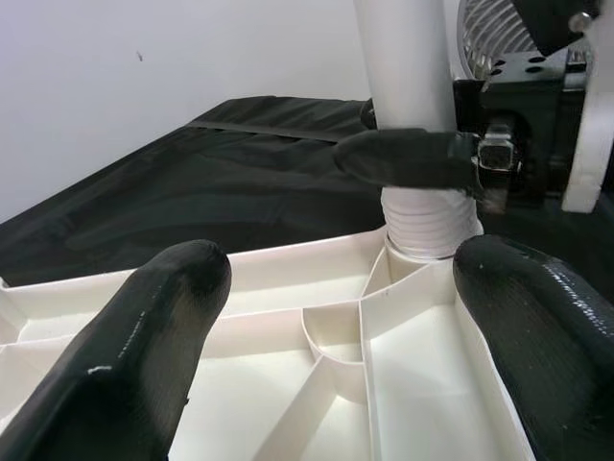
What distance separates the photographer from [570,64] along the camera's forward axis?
0.138 meters

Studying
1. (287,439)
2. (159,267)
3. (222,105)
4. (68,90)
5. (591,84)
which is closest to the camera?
(159,267)

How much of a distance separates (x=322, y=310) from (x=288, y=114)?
1.181 ft

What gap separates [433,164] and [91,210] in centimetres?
38.7

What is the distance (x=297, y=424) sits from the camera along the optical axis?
16.8 cm

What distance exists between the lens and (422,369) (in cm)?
18.0

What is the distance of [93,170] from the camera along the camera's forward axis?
19.85 inches

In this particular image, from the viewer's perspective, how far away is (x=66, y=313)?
0.273 m

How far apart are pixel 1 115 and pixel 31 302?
0.269m

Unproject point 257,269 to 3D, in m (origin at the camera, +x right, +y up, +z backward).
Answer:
(-0.032, -0.025, -0.242)

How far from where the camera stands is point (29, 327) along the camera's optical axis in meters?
0.271

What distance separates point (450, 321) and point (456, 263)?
110mm

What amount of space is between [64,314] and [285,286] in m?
0.161

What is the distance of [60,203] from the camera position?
0.454 meters

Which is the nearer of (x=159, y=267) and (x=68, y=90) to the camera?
(x=159, y=267)

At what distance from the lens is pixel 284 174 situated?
0.381 meters

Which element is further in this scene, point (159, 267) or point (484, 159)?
point (484, 159)

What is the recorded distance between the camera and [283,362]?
0.204 m

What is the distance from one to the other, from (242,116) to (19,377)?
0.404 metres

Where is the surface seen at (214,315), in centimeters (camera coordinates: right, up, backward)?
(-2.3, -2.1, -9.3)

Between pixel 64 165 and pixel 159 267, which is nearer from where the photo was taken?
pixel 159 267

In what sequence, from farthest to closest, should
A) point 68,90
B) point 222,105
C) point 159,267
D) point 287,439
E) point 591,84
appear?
point 222,105, point 68,90, point 287,439, point 591,84, point 159,267

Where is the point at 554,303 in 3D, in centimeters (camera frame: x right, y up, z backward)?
(4.1, -1.3, -6.4)
